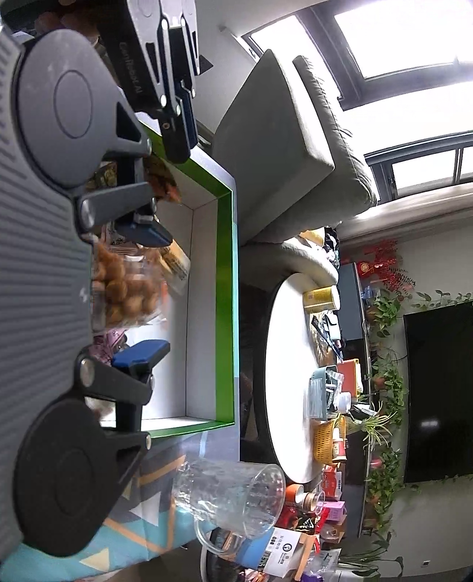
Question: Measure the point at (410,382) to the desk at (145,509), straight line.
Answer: 243.8 cm

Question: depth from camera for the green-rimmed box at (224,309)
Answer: 28.7 cm

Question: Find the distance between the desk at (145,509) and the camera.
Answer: 20.2 cm

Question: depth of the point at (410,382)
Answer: 189.4 cm

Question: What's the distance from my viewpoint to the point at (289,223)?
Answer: 68.9 cm

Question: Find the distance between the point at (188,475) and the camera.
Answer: 24.0 cm

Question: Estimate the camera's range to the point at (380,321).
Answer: 204.7 cm

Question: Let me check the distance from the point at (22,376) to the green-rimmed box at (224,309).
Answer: 25.3 cm

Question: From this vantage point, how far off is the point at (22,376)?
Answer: 3.6 cm

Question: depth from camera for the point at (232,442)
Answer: 33.8 cm

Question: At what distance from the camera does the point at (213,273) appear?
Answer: 30.8 cm

